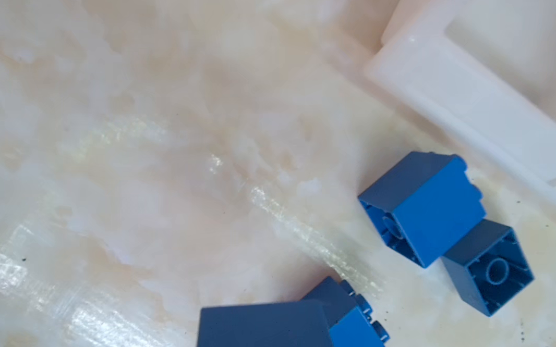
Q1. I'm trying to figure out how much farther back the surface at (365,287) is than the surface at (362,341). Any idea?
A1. about 3.4 centimeters

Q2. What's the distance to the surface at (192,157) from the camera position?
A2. about 15.7 centimeters

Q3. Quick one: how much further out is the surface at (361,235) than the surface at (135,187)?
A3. about 3.0 centimeters

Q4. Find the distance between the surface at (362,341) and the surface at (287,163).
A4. about 8.0 centimeters

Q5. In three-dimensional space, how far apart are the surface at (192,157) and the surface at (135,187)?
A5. about 2.8 centimeters

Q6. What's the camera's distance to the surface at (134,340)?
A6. about 16.0 centimeters

